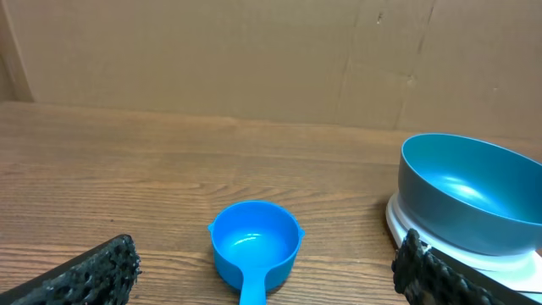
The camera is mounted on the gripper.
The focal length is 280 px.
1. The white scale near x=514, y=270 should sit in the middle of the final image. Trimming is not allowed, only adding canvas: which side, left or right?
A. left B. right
B
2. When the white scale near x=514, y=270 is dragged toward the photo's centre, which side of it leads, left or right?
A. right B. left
B
